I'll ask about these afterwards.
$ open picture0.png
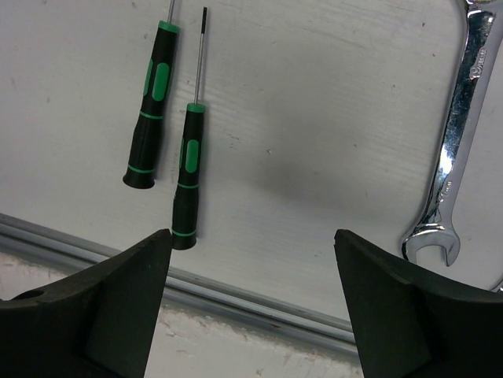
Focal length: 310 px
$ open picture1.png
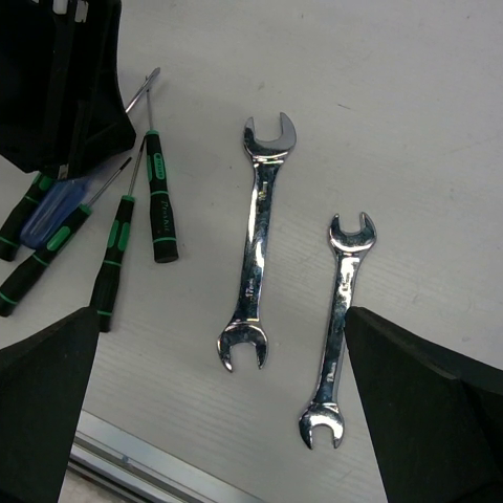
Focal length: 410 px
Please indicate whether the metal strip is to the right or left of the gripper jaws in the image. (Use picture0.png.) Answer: left
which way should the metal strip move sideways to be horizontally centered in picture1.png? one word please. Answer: right
